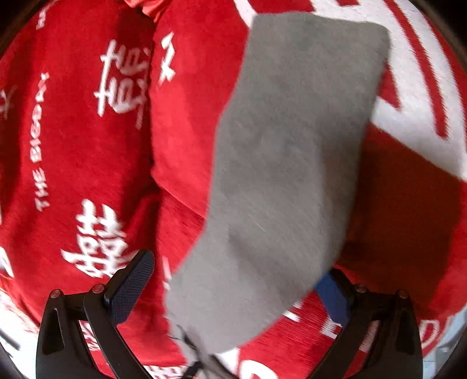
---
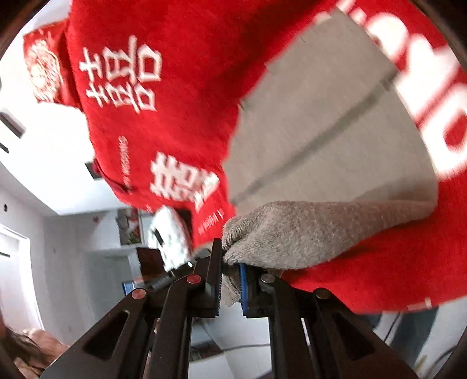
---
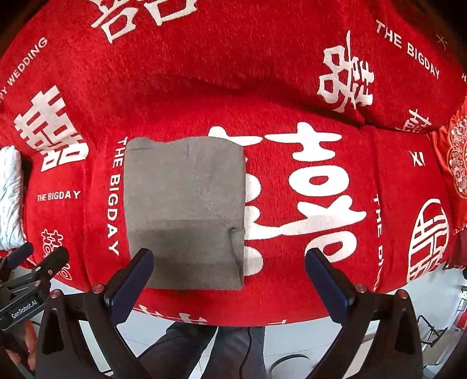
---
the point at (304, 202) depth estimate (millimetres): 321
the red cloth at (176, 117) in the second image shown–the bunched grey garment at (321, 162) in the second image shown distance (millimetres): 396
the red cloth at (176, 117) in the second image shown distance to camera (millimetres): 442
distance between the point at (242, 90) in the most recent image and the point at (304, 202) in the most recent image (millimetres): 263
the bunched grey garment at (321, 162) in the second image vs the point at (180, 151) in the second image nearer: bunched grey garment at (321, 162) in the second image
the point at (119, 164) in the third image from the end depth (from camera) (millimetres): 268
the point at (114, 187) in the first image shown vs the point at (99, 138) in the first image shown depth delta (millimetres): 38
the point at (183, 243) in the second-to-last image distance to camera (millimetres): 1025
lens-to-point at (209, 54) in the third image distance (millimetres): 251
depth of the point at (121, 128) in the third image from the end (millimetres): 248
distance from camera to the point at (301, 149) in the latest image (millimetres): 351
